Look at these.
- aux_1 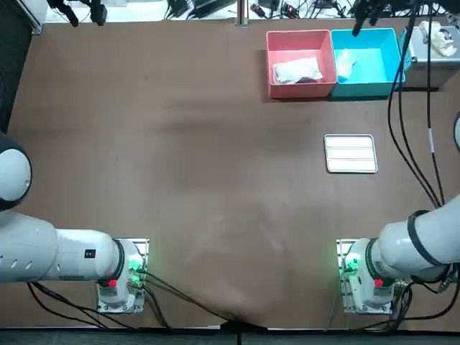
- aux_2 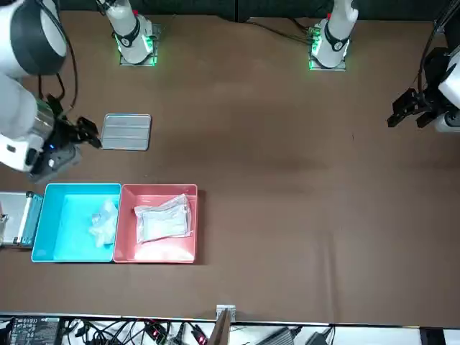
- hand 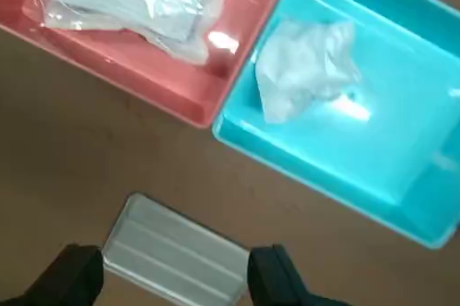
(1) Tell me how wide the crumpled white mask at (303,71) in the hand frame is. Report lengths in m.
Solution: 0.120 m
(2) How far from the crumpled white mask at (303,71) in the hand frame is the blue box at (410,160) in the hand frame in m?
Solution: 0.209 m
